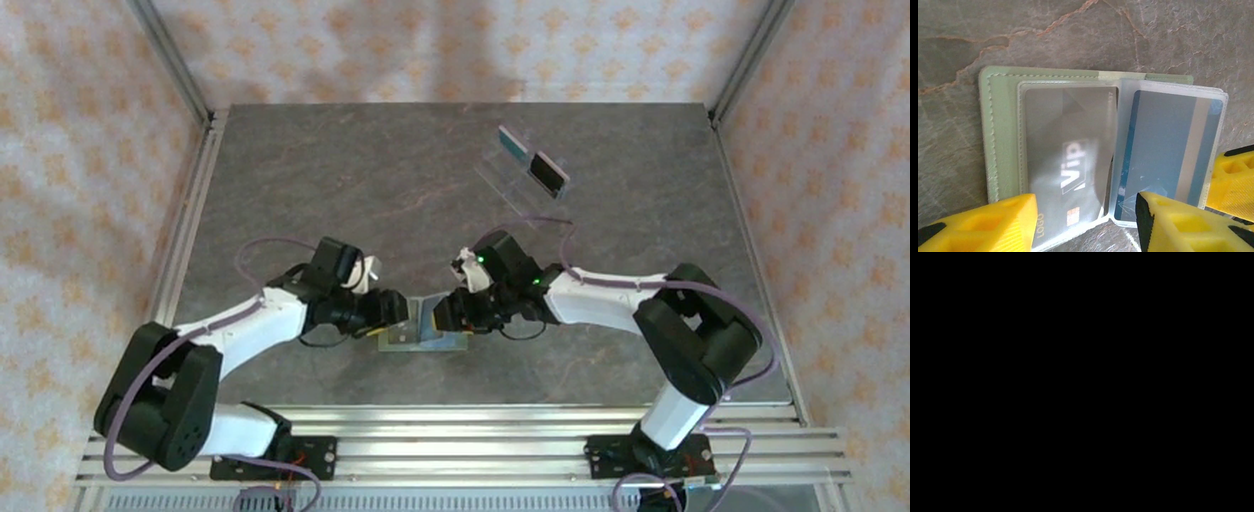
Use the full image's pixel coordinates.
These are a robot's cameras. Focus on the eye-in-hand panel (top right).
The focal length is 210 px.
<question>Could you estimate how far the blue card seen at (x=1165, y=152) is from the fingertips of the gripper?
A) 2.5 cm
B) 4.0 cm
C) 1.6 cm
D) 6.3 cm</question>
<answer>D</answer>
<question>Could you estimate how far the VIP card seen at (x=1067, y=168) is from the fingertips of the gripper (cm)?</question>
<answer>2.2 cm</answer>
